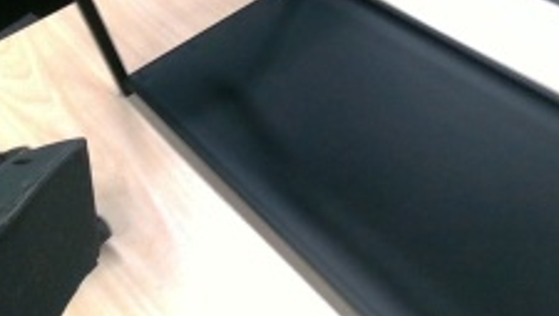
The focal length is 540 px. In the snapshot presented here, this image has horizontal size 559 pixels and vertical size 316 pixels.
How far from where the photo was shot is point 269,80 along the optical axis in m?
0.395

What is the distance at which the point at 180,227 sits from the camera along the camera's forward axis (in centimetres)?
34.0

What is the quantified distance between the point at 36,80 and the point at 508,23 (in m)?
0.380

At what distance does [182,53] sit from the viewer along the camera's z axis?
42.8 cm

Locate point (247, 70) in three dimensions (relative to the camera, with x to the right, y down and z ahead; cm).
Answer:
(-2.4, -6.6, 40.4)

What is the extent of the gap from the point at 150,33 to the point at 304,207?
0.759 feet

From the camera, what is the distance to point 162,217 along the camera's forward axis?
1.138 feet

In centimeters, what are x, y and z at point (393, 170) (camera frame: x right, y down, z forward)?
(7.0, 0.7, 33.1)

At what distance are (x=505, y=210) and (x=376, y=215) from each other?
2.89 inches

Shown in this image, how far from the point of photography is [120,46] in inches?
17.90

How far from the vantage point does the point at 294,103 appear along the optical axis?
0.377 metres

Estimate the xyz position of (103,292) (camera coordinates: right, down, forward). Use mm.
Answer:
(-101, 76, 317)

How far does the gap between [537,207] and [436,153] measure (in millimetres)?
66

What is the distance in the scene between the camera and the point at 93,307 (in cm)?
31.2

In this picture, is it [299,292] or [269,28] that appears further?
[269,28]

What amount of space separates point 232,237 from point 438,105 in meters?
0.163

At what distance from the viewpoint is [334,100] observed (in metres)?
0.376

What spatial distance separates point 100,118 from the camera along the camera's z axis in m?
0.413

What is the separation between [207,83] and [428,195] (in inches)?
7.12

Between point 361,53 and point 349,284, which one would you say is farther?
point 361,53
